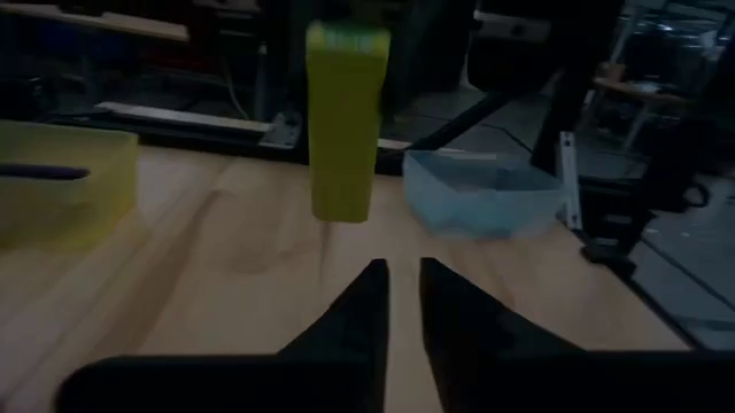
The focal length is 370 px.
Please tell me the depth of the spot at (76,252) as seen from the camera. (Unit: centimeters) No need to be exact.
31

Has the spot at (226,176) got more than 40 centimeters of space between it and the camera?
Yes.

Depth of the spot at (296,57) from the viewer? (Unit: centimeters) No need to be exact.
12

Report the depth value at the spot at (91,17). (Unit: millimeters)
2349

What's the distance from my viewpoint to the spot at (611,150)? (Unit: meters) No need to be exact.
3.66

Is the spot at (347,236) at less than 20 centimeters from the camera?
No.

